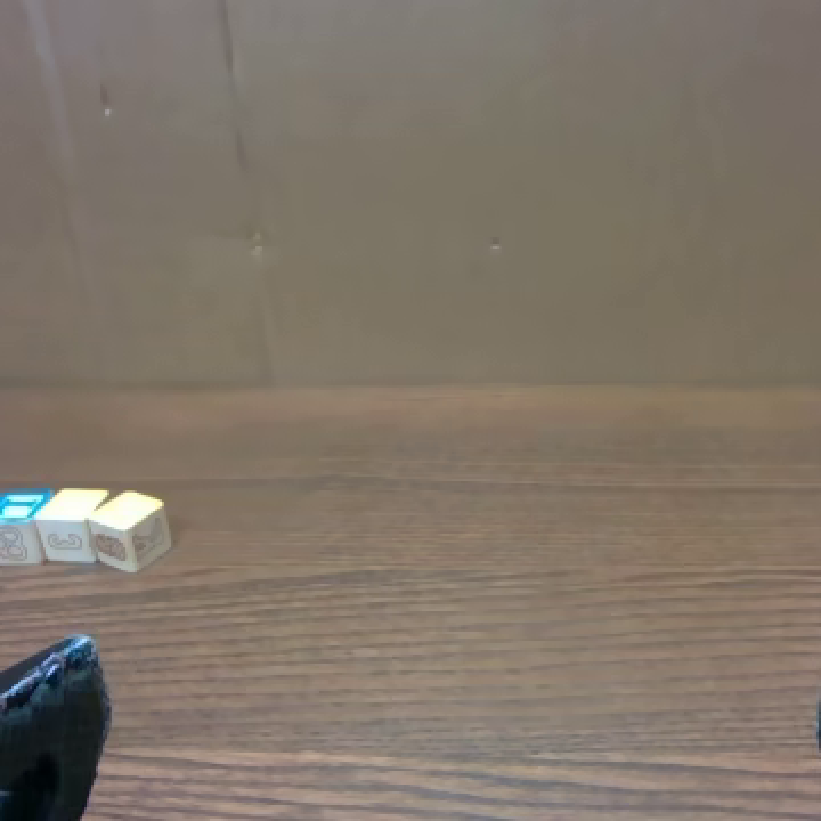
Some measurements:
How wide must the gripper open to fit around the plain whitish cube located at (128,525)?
3.9 centimeters
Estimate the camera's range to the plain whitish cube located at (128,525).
40.2 centimeters
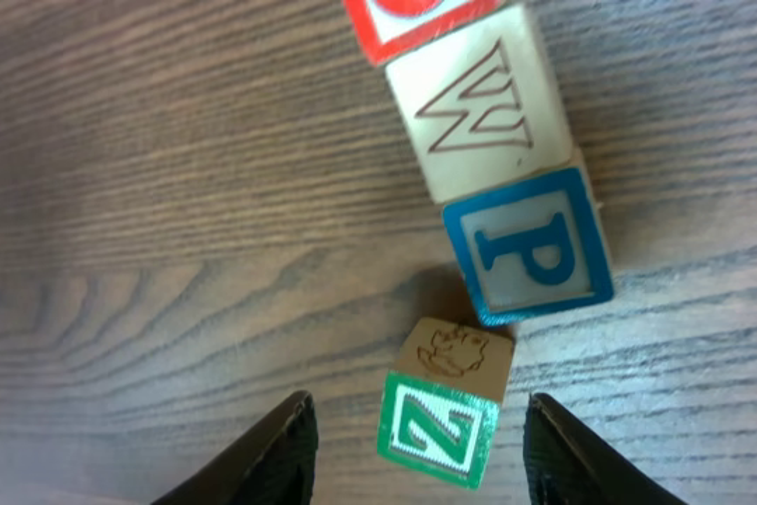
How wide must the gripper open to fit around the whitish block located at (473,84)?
3.0 centimeters
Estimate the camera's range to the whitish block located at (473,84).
8.7 centimeters
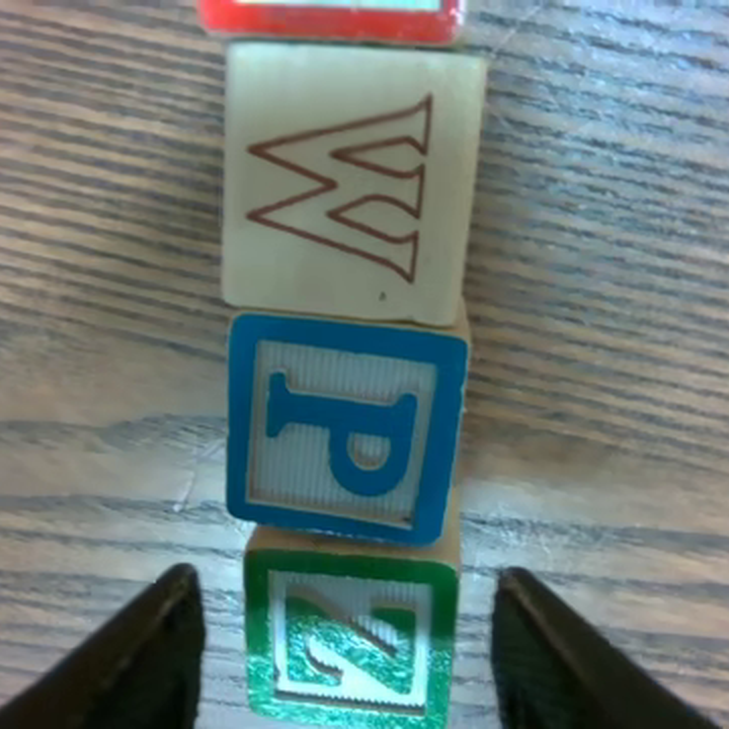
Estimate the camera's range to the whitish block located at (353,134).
7.4 centimeters
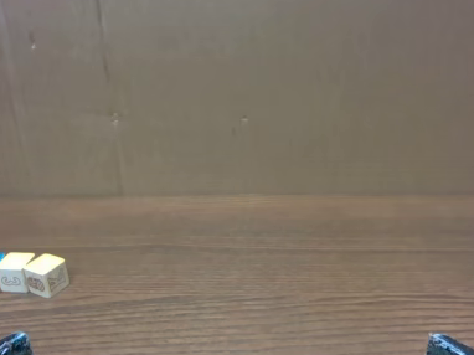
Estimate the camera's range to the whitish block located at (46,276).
40.0 centimeters
